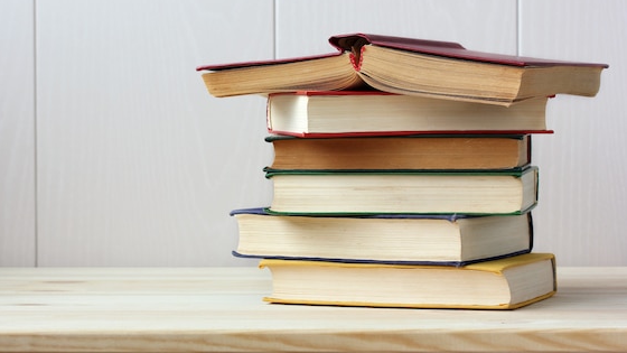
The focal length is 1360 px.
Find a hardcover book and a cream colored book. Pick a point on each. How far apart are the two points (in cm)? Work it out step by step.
Hardcover book: at (409, 71), depth ≈ 90.6 cm
Cream colored book: at (382, 238), depth ≈ 94.0 cm
Difference across the image ≈ 11.5 cm
Depth difference = 94.0 - 90.6 = 3.4 cm
Straight-line distance = sqrt(difference across the image^2 + depth difference^2) = sqrt(11.5^2 + 3.4^2) = 12.0 cm
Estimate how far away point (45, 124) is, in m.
1.220
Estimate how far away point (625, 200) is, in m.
1.206
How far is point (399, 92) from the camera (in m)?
0.913
